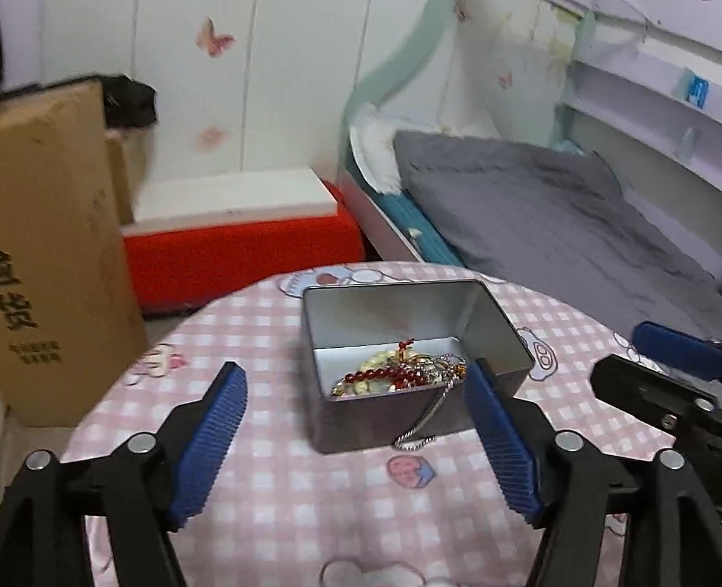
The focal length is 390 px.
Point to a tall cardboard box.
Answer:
(16, 256)

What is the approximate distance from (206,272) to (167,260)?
0.130 metres

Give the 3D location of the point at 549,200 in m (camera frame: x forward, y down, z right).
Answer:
(1.158, -0.303, 0.633)

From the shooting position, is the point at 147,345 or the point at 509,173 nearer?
the point at 147,345

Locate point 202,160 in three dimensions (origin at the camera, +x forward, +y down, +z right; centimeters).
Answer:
(123.3, -46.7, -56.3)

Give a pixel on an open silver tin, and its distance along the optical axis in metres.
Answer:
(391, 319), 0.301 metres

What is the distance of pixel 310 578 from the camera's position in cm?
17.1

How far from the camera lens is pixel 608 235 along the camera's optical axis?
1.044 m

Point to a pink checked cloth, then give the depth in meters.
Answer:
[353, 506], 0.212 meters

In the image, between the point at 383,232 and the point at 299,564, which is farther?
the point at 383,232

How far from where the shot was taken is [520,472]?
74mm

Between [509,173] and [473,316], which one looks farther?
[509,173]

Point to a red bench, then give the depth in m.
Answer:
(241, 250), 1.113 m

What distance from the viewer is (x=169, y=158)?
1177 mm

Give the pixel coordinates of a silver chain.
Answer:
(416, 446)

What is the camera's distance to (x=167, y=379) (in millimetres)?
258

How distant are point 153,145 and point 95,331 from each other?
0.740 meters

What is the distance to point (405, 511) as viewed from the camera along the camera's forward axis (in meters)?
0.212

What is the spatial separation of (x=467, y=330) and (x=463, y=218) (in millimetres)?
735

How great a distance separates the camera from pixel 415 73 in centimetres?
129.9

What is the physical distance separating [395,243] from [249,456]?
940 mm

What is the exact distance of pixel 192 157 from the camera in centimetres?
120.9
